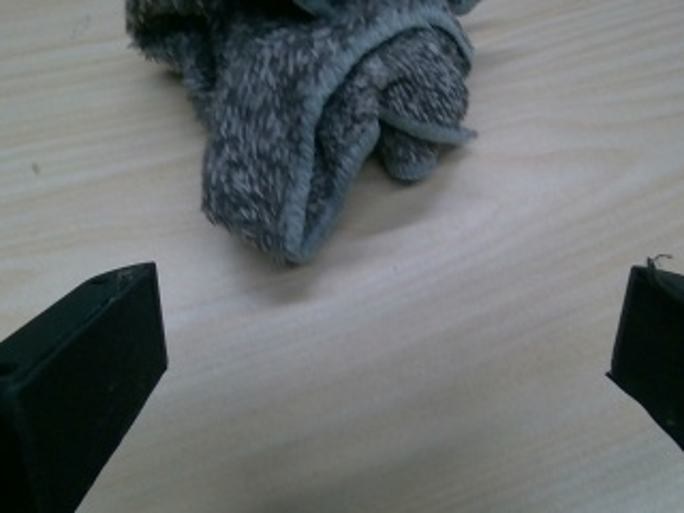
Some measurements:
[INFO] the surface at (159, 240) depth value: 6.1in.
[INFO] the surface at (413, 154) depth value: 6.1in.
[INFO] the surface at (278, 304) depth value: 5.6in.
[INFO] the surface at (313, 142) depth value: 5.0in.
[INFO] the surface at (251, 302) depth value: 5.7in.
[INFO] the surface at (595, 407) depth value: 5.0in.
